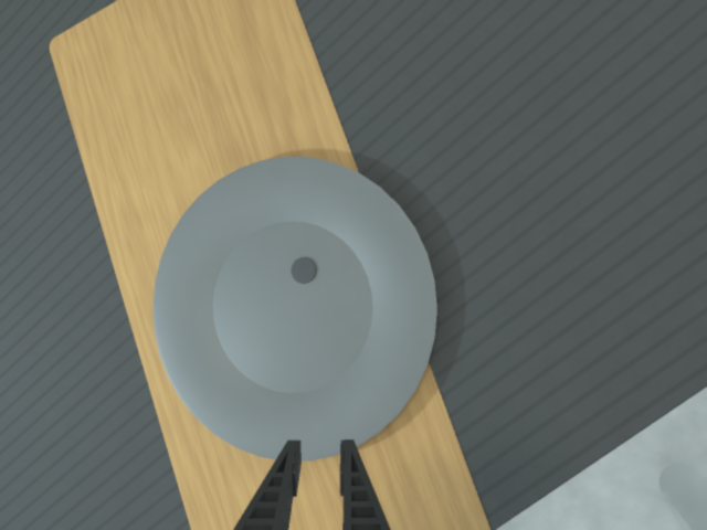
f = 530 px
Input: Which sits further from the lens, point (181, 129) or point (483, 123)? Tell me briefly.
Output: The more distant is point (181, 129).
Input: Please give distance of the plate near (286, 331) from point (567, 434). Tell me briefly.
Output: My estimate is 247 mm.
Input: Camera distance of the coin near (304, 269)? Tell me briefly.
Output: It's about 475 mm away.
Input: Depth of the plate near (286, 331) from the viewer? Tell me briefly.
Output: The depth is 479 mm.
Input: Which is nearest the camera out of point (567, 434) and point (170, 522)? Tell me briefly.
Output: Point (567, 434), I think.
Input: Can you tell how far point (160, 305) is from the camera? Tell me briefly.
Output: Point (160, 305) sits about 502 mm away.
